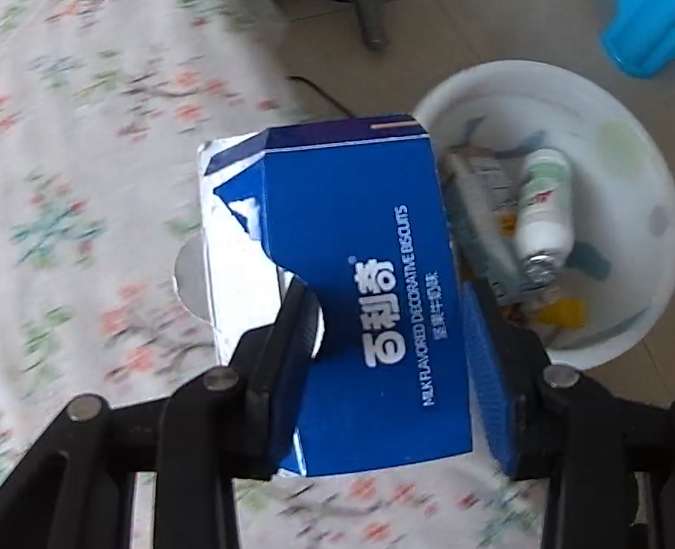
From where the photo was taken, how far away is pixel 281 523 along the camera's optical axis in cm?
16.6

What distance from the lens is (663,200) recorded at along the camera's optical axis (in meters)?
0.241

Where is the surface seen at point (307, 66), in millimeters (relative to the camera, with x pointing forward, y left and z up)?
(592, 46, 283)

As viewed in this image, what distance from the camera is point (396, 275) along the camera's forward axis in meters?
0.116

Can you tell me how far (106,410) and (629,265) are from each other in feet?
1.025

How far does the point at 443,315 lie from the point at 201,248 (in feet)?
0.245

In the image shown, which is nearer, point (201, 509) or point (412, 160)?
point (201, 509)

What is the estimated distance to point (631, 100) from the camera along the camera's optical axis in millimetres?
667

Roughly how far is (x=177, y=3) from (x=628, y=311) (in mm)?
322

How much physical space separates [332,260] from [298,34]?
596 millimetres

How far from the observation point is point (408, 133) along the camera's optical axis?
0.120 meters

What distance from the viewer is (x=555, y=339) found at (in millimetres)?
289

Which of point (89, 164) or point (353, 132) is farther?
point (89, 164)

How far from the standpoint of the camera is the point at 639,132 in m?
0.245

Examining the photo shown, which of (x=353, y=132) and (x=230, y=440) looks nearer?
(x=230, y=440)

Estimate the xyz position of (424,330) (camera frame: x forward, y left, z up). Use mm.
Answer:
(116, -22, -15)

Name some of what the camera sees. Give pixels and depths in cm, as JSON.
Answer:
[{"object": "table", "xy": [28, 94], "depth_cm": 19.3}, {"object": "white bottle", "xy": [545, 206], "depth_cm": 26.8}, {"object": "blue box", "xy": [363, 273], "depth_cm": 11.6}, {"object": "white bucket", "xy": [645, 169], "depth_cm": 25.2}]

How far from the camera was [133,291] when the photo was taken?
182 mm
